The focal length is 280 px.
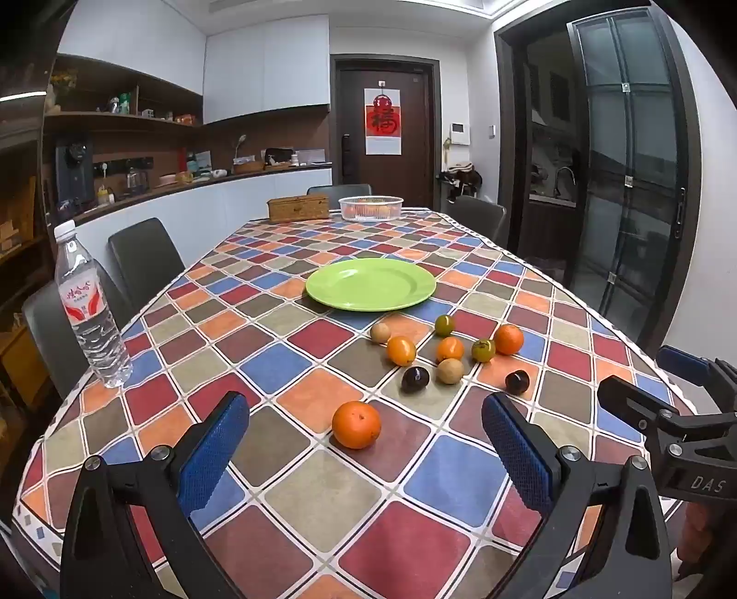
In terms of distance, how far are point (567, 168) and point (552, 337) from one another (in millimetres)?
3083

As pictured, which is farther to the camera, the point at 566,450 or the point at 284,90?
the point at 284,90

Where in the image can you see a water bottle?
[90, 309]

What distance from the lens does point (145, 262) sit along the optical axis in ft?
2.943

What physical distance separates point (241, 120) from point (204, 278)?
6.359 ft

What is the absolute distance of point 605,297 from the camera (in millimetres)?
1083

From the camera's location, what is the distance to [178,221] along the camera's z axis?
1.291 m

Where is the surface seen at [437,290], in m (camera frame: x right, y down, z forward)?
(0.127, -0.041, 0.489)

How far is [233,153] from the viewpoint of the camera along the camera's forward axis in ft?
6.457

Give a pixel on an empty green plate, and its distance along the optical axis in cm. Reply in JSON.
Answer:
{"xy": [371, 284], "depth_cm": 50.1}

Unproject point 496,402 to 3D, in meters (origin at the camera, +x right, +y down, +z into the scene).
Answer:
(0.051, 0.035, 0.097)

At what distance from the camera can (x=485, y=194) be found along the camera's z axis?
206.8cm

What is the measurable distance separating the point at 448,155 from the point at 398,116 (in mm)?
593

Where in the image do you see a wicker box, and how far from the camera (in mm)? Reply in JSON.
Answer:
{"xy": [298, 208], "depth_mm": 1088}

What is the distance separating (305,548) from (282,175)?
2.235 meters

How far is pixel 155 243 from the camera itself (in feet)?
3.171

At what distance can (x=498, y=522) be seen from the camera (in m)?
0.147

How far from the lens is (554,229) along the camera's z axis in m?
2.021

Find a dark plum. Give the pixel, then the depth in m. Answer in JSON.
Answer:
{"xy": [517, 381], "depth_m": 0.254}

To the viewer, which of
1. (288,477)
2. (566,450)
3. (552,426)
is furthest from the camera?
(552,426)

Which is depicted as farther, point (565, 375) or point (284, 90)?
point (284, 90)
